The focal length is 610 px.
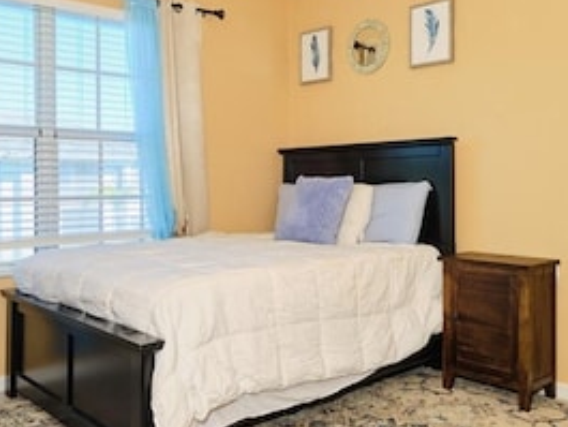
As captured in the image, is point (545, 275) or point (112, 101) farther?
point (112, 101)

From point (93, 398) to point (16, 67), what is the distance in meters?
1.96

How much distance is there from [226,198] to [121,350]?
2.21m

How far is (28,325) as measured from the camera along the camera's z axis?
123 inches

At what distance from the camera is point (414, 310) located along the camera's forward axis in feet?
10.8

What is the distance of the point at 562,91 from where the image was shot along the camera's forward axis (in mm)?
3181

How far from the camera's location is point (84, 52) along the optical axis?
3692 mm

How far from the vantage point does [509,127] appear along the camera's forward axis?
3.42 meters

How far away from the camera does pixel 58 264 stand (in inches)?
116

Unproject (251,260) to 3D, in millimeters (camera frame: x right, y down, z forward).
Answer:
(-152, 214, 2876)

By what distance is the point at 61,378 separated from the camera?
2.82 metres

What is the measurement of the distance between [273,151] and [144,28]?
55.1 inches

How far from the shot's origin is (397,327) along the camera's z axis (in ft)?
10.4

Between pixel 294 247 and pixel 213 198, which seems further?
pixel 213 198

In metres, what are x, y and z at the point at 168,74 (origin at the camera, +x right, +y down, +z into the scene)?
(-0.75, -0.92, 3.90)

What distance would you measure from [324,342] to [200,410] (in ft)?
2.31

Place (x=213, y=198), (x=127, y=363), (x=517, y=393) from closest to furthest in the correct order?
1. (x=127, y=363)
2. (x=517, y=393)
3. (x=213, y=198)

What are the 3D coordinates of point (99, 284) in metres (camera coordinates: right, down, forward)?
(-0.78, 0.29, 2.58)

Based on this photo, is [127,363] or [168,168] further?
[168,168]

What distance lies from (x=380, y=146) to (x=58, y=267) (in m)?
2.11

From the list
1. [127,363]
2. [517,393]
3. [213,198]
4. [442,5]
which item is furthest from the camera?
[213,198]

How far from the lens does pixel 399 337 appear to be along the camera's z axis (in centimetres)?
315

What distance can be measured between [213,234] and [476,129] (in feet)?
5.88
